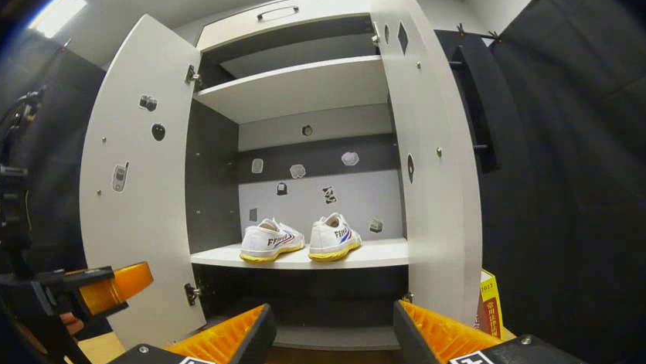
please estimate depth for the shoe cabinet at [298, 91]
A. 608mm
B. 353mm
A. 608mm
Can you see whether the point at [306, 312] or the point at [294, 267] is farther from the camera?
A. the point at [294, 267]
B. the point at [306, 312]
B. the point at [306, 312]
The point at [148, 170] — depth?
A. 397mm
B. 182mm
A. 397mm
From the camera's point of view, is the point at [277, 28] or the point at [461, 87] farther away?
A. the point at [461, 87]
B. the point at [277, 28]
A. the point at [461, 87]
